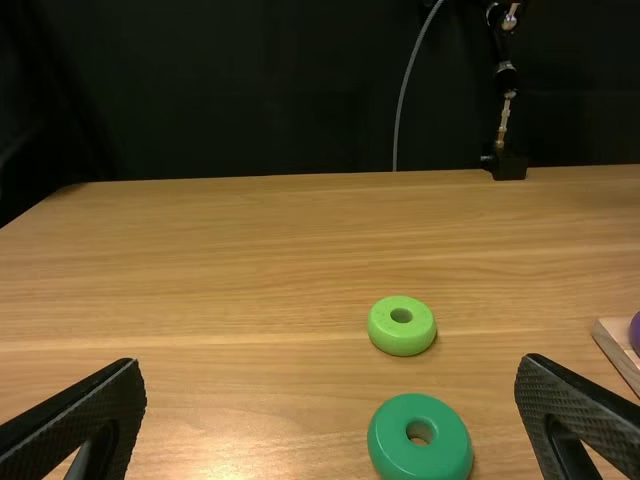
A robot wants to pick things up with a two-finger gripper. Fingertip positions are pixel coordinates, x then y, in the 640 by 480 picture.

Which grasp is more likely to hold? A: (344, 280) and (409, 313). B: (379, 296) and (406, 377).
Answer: B

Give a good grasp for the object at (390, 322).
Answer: [[354, 325], [448, 337]]

